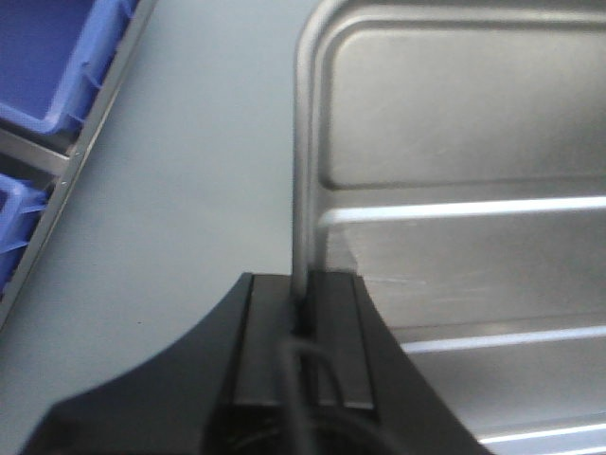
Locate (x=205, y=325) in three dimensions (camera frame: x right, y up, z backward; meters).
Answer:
(-0.016, -0.023, -0.089)

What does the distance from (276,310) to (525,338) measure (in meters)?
0.105

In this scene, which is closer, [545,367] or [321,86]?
[321,86]

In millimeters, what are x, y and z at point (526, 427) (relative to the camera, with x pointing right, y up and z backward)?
(89, -84, -178)

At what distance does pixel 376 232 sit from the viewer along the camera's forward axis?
133mm

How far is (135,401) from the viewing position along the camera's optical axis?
0.062 m

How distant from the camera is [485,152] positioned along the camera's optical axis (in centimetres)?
12.9

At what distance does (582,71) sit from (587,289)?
7.3 centimetres

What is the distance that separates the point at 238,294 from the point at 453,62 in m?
0.079

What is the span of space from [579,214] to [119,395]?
0.139 m

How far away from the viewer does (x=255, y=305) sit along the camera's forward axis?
0.332ft

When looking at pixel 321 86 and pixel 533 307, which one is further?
pixel 533 307

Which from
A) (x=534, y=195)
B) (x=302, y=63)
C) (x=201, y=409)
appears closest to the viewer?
(x=201, y=409)

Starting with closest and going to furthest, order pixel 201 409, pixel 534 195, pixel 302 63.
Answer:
pixel 201 409, pixel 302 63, pixel 534 195

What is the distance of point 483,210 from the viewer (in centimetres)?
13.8

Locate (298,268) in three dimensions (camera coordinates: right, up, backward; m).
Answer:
(0.001, -0.015, -0.111)

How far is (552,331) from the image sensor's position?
0.161m

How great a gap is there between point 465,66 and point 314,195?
51 mm

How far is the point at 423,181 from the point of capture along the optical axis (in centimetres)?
13.0

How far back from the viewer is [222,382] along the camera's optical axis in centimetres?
6.8

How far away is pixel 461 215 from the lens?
0.454 ft

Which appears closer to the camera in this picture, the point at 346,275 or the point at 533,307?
the point at 346,275

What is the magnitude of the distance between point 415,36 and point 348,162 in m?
0.035
